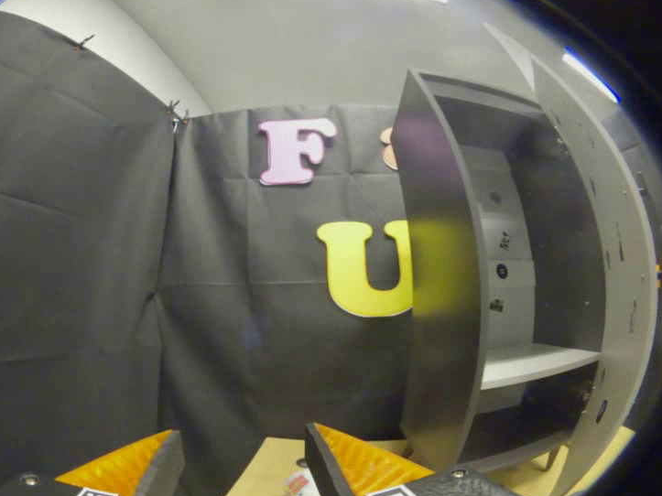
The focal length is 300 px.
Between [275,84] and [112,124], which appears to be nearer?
[112,124]

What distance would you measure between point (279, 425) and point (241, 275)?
0.563 m

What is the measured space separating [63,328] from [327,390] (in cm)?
74.6

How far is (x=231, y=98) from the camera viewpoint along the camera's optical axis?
245.8 cm

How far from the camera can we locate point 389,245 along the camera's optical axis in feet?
2.962

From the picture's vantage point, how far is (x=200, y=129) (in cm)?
105.9

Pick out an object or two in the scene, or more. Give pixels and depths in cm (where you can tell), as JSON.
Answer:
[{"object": "shelf", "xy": [533, 362]}, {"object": "cabinet", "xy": [437, 272], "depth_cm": 54.6}]

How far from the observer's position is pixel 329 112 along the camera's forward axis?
110.4 centimetres

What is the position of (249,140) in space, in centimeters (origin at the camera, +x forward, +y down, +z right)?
(103.7, -48.1, -28.4)

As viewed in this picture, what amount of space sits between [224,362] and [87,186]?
0.731m

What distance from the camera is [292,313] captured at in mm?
836

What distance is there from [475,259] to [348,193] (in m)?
0.632

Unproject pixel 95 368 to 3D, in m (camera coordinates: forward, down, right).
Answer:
(0.488, 0.334, -0.563)

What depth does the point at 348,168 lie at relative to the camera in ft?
3.295

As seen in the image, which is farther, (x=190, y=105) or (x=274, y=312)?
(x=190, y=105)

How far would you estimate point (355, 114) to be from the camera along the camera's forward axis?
1.103m

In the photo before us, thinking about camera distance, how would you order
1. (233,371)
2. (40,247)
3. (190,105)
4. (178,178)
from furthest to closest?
1. (190,105)
2. (178,178)
3. (233,371)
4. (40,247)

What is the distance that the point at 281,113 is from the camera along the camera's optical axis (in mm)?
1093
